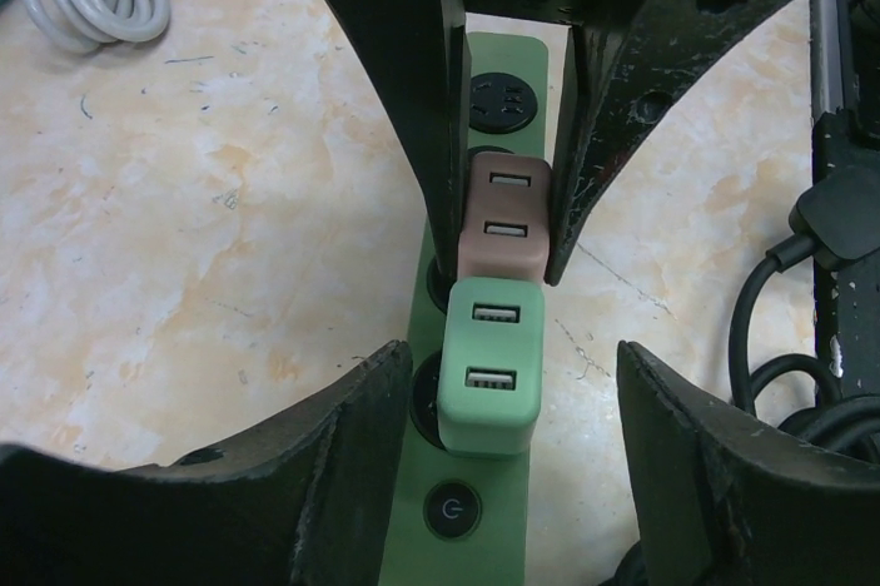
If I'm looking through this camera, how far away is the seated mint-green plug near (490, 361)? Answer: about 5.2in
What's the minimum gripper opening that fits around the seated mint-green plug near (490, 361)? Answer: about 1.0in
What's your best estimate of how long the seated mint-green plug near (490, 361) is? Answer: about 1.9in
